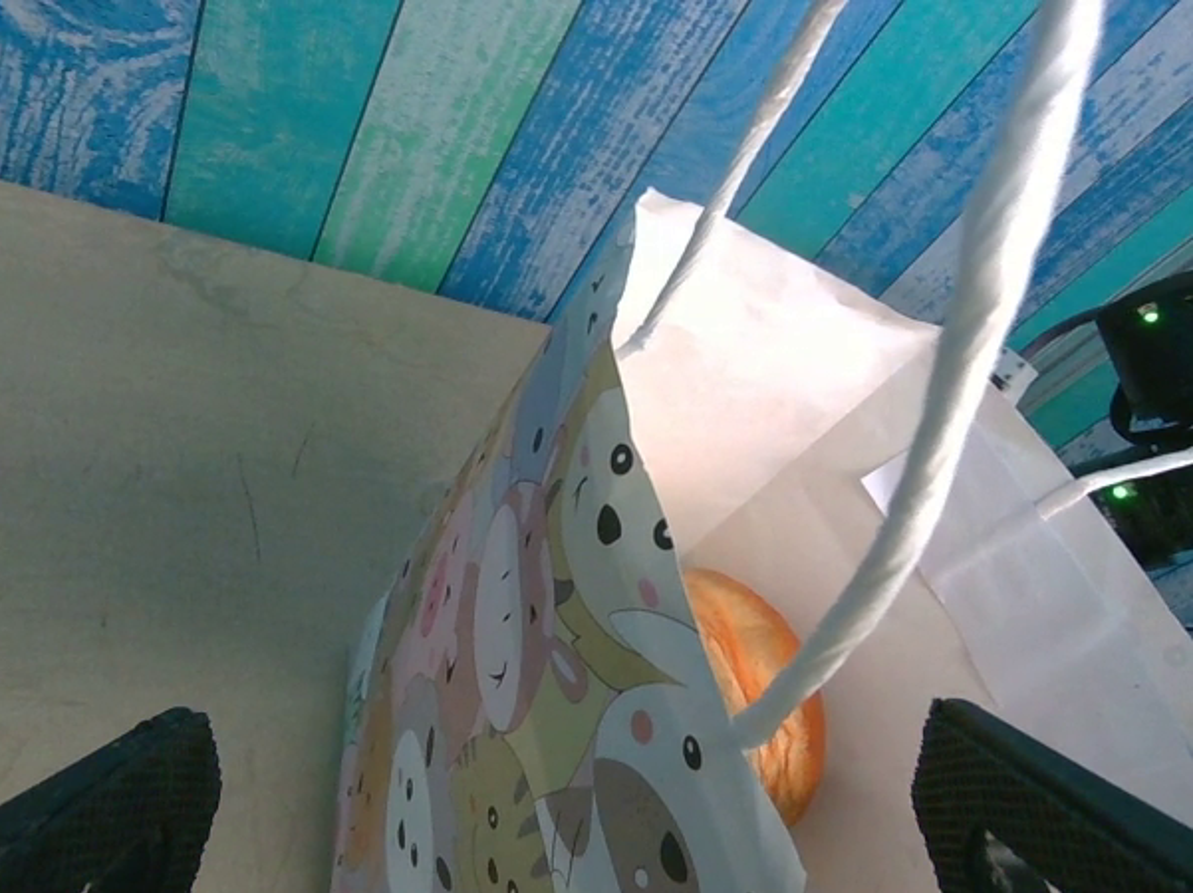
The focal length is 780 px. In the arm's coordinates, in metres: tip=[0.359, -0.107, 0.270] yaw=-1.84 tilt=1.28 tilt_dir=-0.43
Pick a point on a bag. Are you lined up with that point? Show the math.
Bag: pixel (546, 792)
Going straight down, the gripper lands: below the image
Error right in the image ≈ 0.021 m
Error up in the image ≈ 0.014 m
Image right, in the arm's axes = (cos(yaw), sin(yaw)) = (cos(-1.84), sin(-1.84)) = (-0.266, -0.964)
Image up, in the arm's axes = (-sin(yaw), cos(yaw)) = (0.964, -0.266)
Move = error right × image right + error up × image up = 0.021 × (-0.266, -0.964) + 0.014 × (0.964, -0.266) = (0.008, -0.024) m
Target = tip + move = (0.359, -0.107) + (0.008, -0.024) = (0.367, -0.131) m
Distance to move = √(0.008² + (-0.024)²) = 0.025 m
Lined up (within 0.02 m)? 0.025 ≥ 0.02, so no
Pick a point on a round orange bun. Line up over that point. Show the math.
Round orange bun: pixel (749, 639)
Going straight down, the gripper lands: below the image
Error right in the image ≈ 0.111 m
Error up in the image ≈ 0.092 m
Image right, in the arm's axes = (cos(yaw), sin(yaw)) = (cos(-1.84), sin(-1.84)) = (-0.266, -0.964)
Image up, in the arm's axes = (-sin(yaw), cos(yaw)) = (0.964, -0.266)
Move = error right × image right + error up × image up = 0.111 × (-0.266, -0.964) + 0.092 × (0.964, -0.266) = (0.059, -0.131) m
Target = tip + move = (0.359, -0.107) + (0.059, -0.131) = (0.418, -0.238) m
Distance to move = √(0.059² + (-0.131)²) = 0.144 m
Lined up before moving (within 0.02 m)? 0.144 ≥ 0.02, so no
